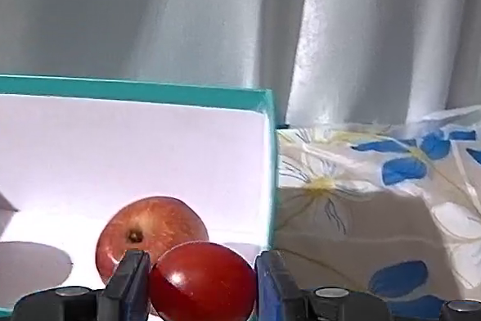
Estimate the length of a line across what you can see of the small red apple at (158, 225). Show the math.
Actual size ~ 6.1 cm
Edge pixels: (95, 252), (194, 211)
Size in the image = sqrt((194 - 95)**2 + (252 - 211)**2) = 107 px
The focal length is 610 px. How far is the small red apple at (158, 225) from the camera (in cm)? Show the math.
Distance = focal length * actual size / size in the image = 610 * 6.1 / 107 = 34.8 cm
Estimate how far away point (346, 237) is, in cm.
41.3
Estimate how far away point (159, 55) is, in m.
0.537
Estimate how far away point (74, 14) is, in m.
0.507
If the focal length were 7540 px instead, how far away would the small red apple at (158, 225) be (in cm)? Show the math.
Distance = focal length * actual size / size in the image = 7540 * 6.1 / 107 = 429.9 cm
